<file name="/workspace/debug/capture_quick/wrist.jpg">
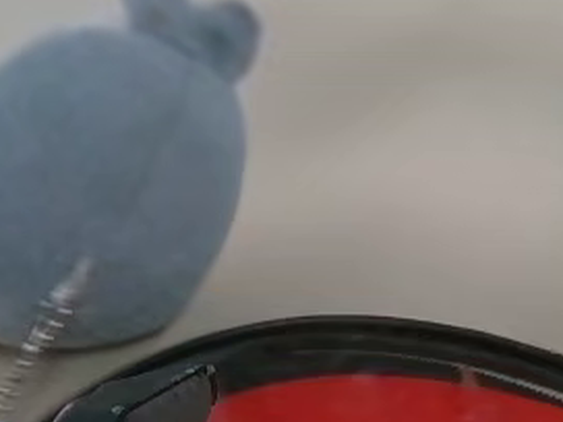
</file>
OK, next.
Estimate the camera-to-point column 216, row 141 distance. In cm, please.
roughly 21.7 cm
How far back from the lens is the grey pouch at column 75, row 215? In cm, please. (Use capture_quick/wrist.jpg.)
roughly 21.1 cm
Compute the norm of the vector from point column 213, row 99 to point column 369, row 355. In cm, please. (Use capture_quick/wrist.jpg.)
roughly 7.4 cm
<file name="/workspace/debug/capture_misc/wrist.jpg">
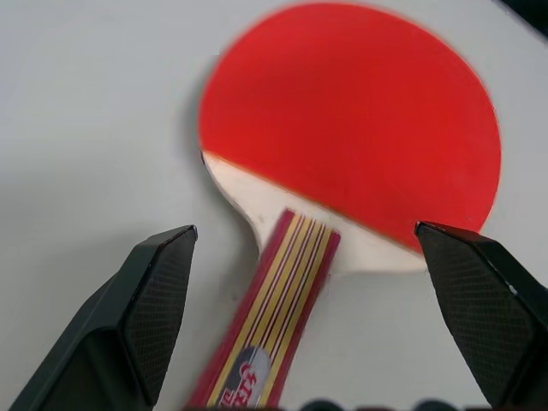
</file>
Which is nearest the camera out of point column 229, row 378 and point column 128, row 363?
point column 128, row 363
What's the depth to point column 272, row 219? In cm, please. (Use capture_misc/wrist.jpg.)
roughly 15.2 cm
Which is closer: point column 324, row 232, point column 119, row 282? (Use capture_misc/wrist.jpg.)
point column 119, row 282
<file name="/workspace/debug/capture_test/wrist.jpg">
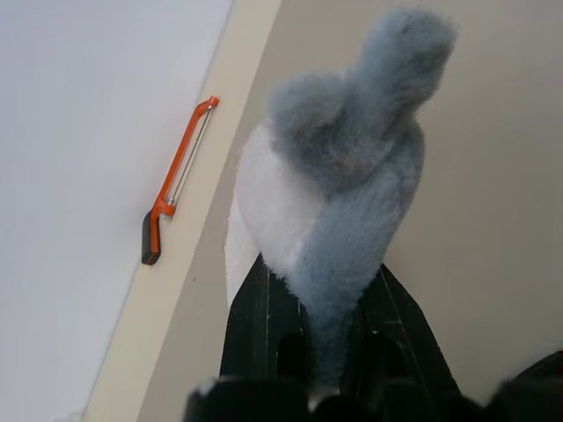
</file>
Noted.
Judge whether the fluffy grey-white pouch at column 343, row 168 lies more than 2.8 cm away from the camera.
yes
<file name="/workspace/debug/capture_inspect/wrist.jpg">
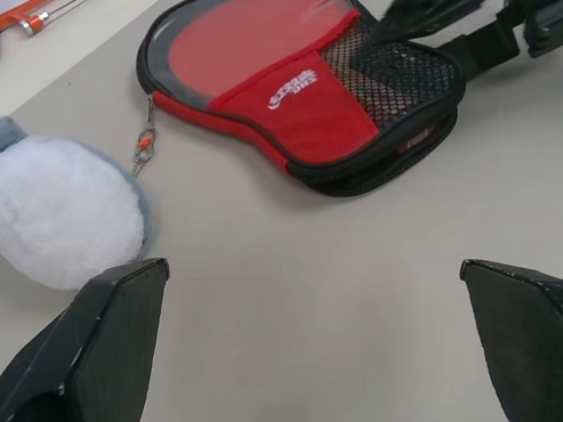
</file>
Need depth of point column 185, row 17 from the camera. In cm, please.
roughly 42.6 cm
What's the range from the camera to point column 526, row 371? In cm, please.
roughly 7.7 cm
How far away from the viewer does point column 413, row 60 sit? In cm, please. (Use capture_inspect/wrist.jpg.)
roughly 29.3 cm
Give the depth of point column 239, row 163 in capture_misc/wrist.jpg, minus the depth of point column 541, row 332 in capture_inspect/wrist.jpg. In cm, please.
8.6 cm
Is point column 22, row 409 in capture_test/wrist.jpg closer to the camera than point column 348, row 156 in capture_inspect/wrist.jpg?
no
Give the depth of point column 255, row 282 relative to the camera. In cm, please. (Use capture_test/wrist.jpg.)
roughly 6.9 cm
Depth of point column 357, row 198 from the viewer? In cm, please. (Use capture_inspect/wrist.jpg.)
roughly 26.6 cm
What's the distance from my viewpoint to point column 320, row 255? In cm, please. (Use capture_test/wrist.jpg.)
roughly 6.3 cm
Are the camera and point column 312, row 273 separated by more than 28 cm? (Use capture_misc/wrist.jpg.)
no
